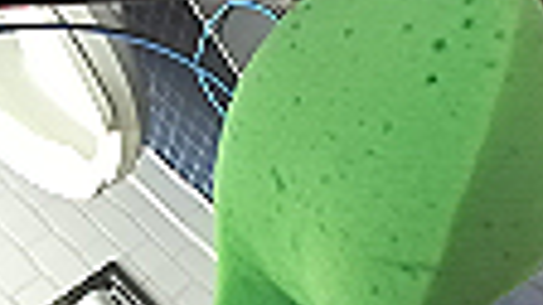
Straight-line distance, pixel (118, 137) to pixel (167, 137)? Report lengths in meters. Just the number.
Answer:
0.537
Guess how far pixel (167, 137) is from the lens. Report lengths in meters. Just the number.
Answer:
1.143
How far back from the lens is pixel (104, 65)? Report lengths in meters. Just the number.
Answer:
0.557
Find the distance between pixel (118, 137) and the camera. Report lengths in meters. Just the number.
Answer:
0.609
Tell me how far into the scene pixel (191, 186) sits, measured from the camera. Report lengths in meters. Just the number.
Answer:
1.195
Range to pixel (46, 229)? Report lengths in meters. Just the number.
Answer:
1.038
